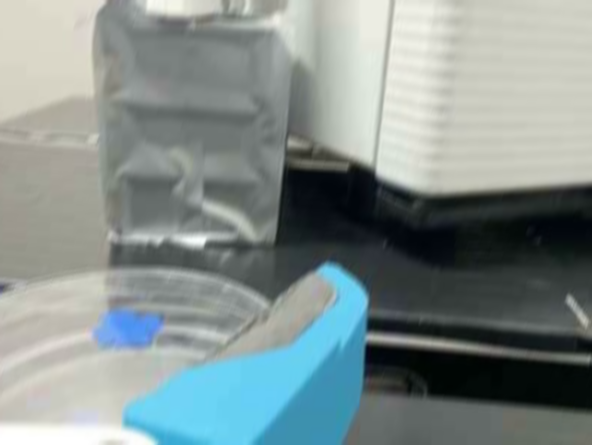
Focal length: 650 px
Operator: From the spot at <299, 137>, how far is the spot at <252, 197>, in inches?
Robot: Around 3.3 in
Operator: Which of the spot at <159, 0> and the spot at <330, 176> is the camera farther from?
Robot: The spot at <330, 176>
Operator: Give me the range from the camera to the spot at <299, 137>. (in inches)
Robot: Around 16.0 in
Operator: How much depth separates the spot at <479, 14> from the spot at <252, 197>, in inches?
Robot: Around 2.1 in
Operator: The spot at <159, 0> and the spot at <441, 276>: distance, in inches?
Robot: Around 7.2 in
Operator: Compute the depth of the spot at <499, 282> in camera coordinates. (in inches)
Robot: Around 12.2 in
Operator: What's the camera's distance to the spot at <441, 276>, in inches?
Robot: Around 12.3 in
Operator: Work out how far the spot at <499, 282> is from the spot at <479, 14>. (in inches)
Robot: Around 4.9 in
